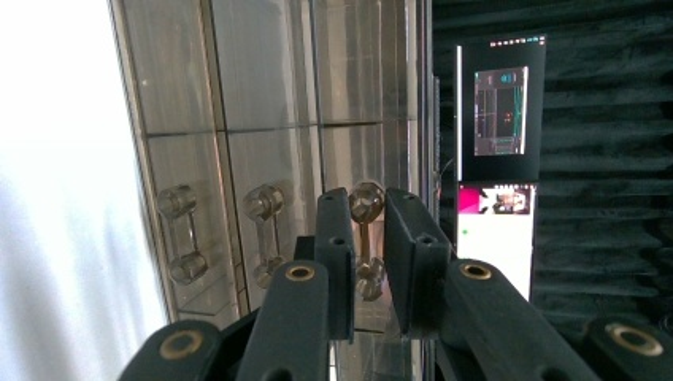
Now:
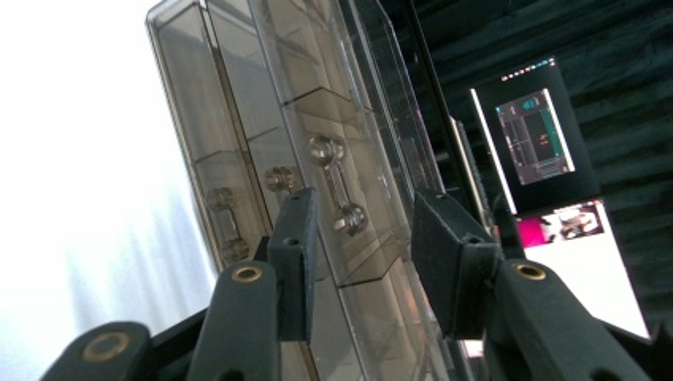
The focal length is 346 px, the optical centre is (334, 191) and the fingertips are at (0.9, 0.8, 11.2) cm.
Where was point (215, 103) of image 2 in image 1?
[188, 61]
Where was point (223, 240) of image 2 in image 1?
[174, 256]
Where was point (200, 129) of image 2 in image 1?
[161, 95]
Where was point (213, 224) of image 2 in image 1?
[164, 235]
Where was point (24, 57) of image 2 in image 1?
out of view
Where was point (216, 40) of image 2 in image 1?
out of view
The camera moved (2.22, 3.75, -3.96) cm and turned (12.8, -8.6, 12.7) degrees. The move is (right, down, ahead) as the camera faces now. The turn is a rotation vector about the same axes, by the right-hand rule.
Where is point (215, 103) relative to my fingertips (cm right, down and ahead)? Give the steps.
Same point in image 1: (188, 61)
Lens distortion: small
With the camera's turn undone = (188, 61) rotated by (-12.8, 8.6, -12.7) degrees = (237, 173)
Shift in y = 173 - 103 = 70 px
Pixels from centre = 173 - 191 = -18 px
Depth = (focal length * move down - pixels from centre * move ahead) / shift = (346 * 3.75 - (-18) * (-3.96)) / 70 = (1297.5 - 71.28) / 70 = 1226.22 / 70 = 17.5 cm
Right of the camera = (x - centre x) * depth / focal length = (215 - 334) * 17.5 / 346 = -6.0 cm
Down from the camera = (y - centre y) * depth / focal length = (103 - 191) * 17.5 / 346 = -4.5 cm
From the fingertips = (right, down, depth) - fingertips = (-6.0, -4.5, 17.5) - (0.9, 0.8, 11.2) = (-6.9, -5.3, 6.3) cm
Between the fingers? no
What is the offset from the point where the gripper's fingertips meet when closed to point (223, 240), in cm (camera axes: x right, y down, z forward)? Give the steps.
Same point in image 1: (174, 256)
Lens distortion: small
With the camera's turn undone = (174, 256) rotated by (-12.8, 8.6, -12.7) degrees = (250, 364)
Shift in y = 364 - 240 = 124 px
Pixels from centre = 364 - 191 = 173 px
Depth = (focal length * move down - pixels from centre * move ahead) / shift = (346 * 3.75 - 173 * (-3.96)) / 124 = (1297.5 - (-685.08)) / 124 = 1982.58 / 124 = 16.0 cm
Right of the camera = (x - centre x) * depth / focal length = (223 - 334) * 16.0 / 346 = -5.1 cm
Down from the camera = (y - centre y) * depth / focal length = (240 - 191) * 16.0 / 346 = 2.3 cm
From the fingertips = (right, down, depth) - fingertips = (-5.1, 2.3, 16.0) - (0.9, 0.8, 11.2) = (-6.0, 1.5, 4.8) cm
Between the fingers? no
